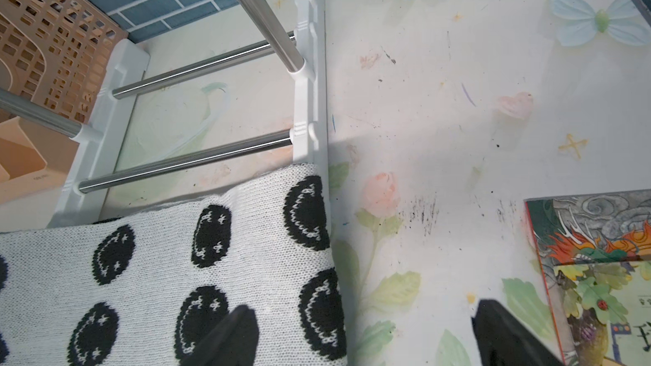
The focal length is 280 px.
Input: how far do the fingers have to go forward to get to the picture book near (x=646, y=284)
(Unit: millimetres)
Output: 95 mm
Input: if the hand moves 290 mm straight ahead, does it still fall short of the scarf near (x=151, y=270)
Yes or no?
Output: no
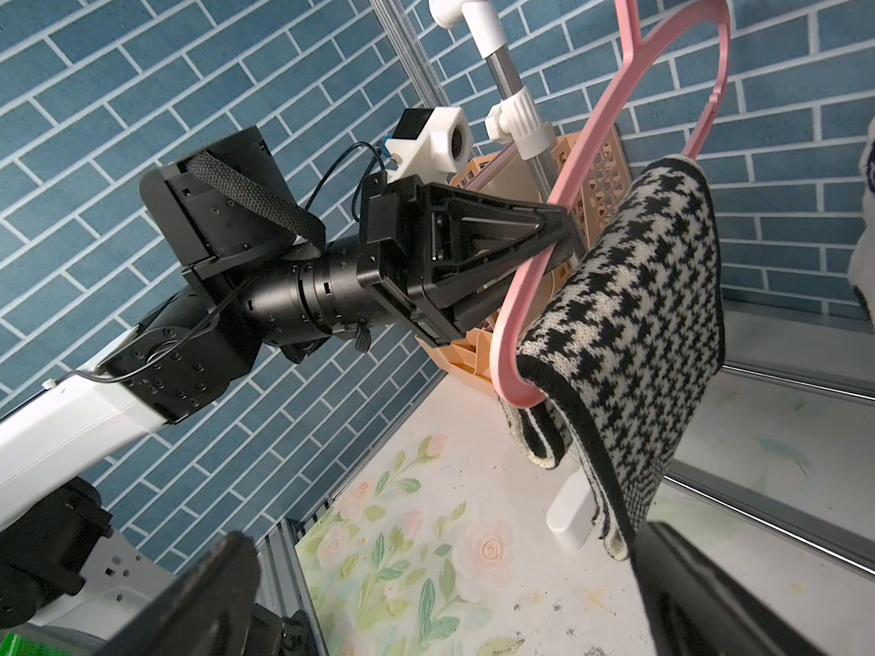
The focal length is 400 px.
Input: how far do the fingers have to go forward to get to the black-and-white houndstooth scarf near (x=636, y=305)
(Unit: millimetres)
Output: 170 mm
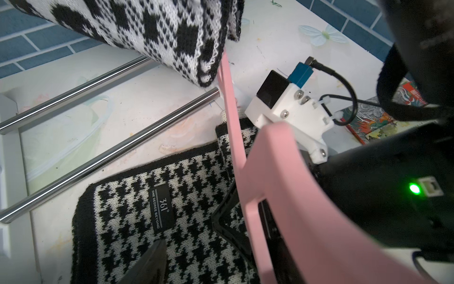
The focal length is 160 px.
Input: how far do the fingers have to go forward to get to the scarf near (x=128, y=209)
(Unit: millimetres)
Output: 99 mm
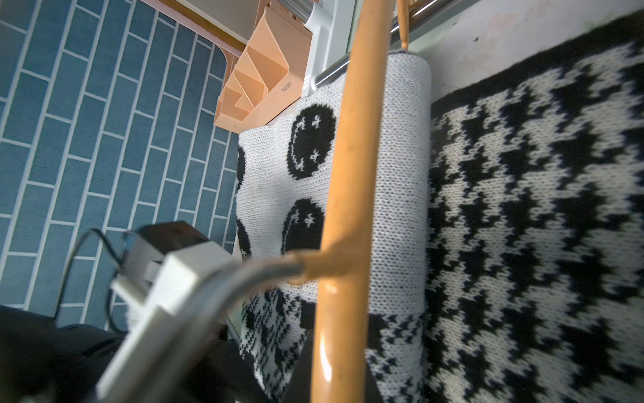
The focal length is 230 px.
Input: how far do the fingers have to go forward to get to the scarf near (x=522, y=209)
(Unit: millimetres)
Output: 49 mm
